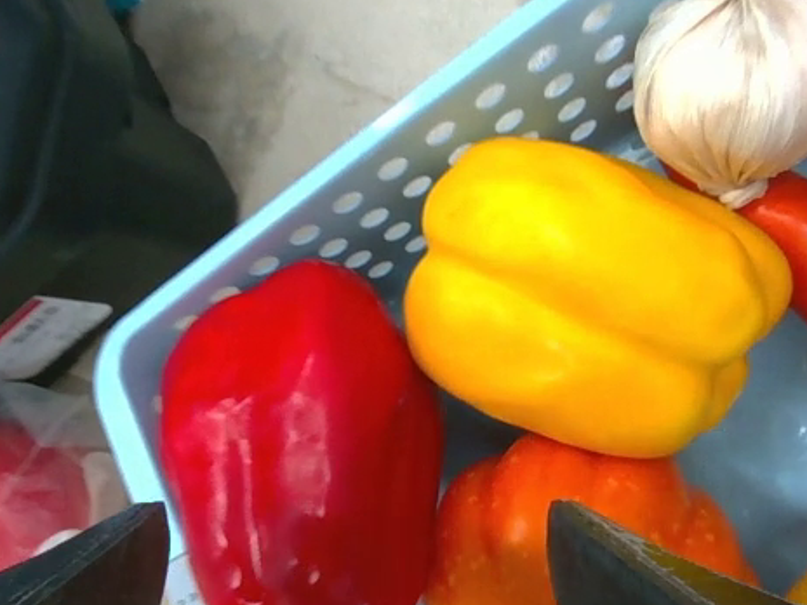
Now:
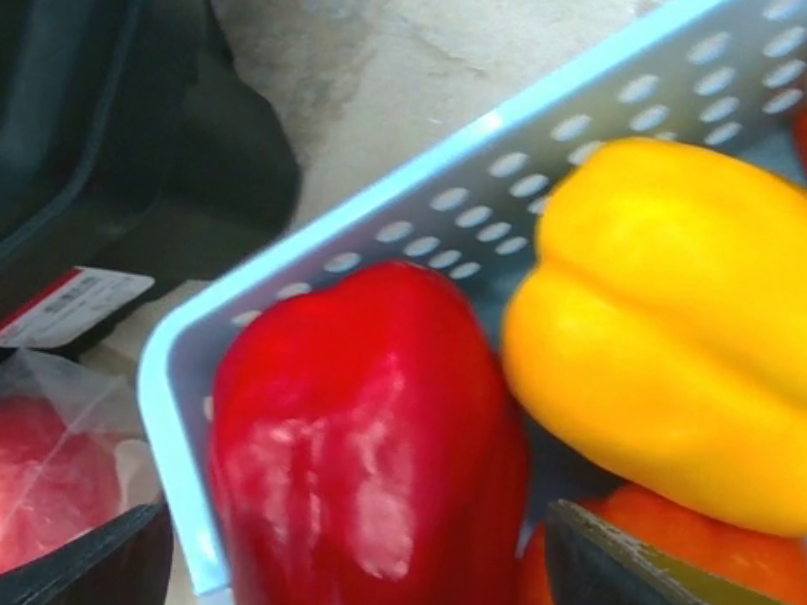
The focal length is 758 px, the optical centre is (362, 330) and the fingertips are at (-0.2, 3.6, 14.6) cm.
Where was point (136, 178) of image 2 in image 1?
[80, 208]
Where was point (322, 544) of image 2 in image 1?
[256, 502]
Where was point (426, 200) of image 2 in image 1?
[328, 205]
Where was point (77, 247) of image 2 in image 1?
[33, 272]
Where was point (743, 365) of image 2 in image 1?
[591, 314]
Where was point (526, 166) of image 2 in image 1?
[410, 169]
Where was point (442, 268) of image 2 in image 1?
[357, 267]
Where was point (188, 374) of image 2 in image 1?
[139, 377]
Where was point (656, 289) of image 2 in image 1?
[516, 258]
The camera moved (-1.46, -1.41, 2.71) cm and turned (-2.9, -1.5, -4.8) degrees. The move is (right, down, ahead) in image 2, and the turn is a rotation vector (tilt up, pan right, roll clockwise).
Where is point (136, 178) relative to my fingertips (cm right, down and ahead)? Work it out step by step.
In image 1: (80, 208)
Lens distortion: small
Without the rotation = (80, 208) rotated by (2.9, 1.5, 4.8) degrees = (112, 147)
Parallax in y = 147 − 178 = -31 px
Pixels from centre = 147 − 330 = -183 px
Depth = (focal length × move down − pixels from centre × move ahead) / parallax = (758 × (-1.41) − (-183) × 2.71) / (-31) = (-1068.78 − (-495.93)) / (-31) = -572.85 / (-31) = 18.5 cm
Right of the camera = (x − centre x) × depth / focal length = (136 − 362) × 18.5 / 758 = -5.5 cm
Down from the camera = (y − centre y) × depth / focal length = (178 − 330) × 18.5 / 758 = -3.7 cm
From the fingertips = (right, down, depth) − fingertips = (-5.5, -3.7, 18.5) − (-0.2, 3.6, 14.6) = (-5.3, -7.3, 3.9) cm
Is that point where the fingertips would close? no
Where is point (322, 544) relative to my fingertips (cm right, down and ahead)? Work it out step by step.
In image 1: (256, 502)
Lens distortion: small
Without the rotation = (256, 502) rotated by (2.9, 1.5, 4.8) degrees = (265, 453)
Parallax in y = 453 − 544 = -91 px
Pixels from centre = 453 − 330 = 123 px
Depth = (focal length × move down − pixels from centre × move ahead) / parallax = (758 × (-1.41) − 123 × 2.71) / (-91) = (-1068.78 − 333.33) / (-91) = -1402.11 / (-91) = 15.4 cm
Right of the camera = (x − centre x) × depth / focal length = (322 − 362) × 15.4 / 758 = -0.8 cm
Down from the camera = (y − centre y) × depth / focal length = (544 − 330) × 15.4 / 758 = 4.3 cm
From the fingertips = (right, down, depth) − fingertips = (-0.8, 4.3, 15.4) − (-0.2, 3.6, 14.6) = (-0.6, 0.7, 0.8) cm
Is that point where the fingertips would close? maybe
